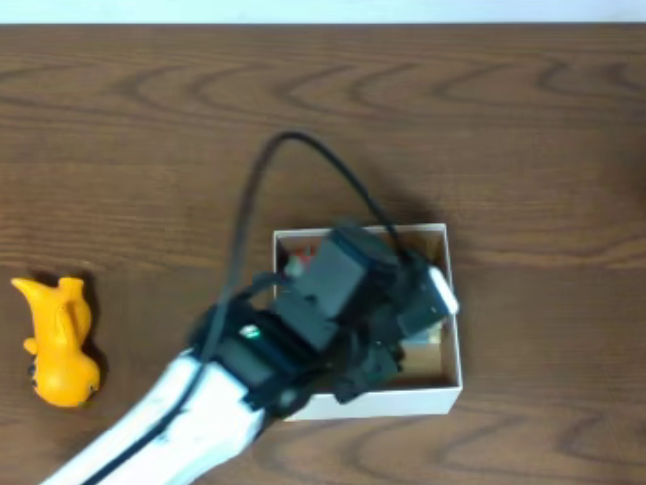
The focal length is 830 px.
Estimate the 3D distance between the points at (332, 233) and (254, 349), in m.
0.10
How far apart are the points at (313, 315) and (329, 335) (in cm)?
1.8
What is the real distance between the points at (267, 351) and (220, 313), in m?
0.05
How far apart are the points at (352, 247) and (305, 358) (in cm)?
8.0
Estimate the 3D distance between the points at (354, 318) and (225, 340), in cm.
10.5
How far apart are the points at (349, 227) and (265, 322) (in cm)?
9.1
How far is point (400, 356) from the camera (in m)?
0.68
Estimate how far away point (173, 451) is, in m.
0.47
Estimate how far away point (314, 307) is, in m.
0.56
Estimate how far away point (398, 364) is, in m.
0.67
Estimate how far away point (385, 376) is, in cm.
67.4
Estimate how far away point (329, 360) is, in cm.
60.1
